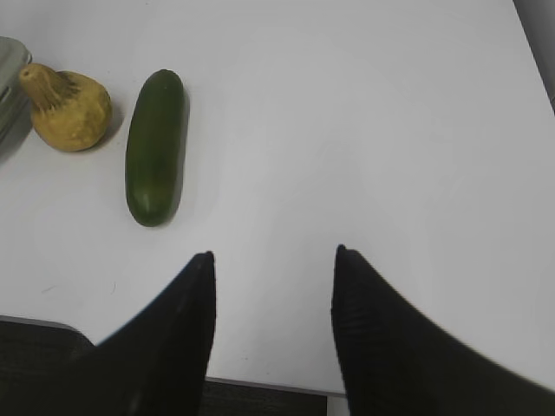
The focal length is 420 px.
Q: Estimate how much forward motion is left before the fingertips draw even with the cucumber. Reply in plain English.
A: That'd be 252 millimeters.
Q: Quick check: fingertips to the sage-lidded lunch box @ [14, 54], along the approach axis, how far? Reply in plain English.
A: 323 millimeters or so.
Q: How far do I need to slide sideways to line up with the cucumber? Reply in plain English.
A: From here, 100 millimeters left.
Q: Operator check: the sage-lidded lunch box left or right of TCP? Reply in plain English.
A: The answer is left.
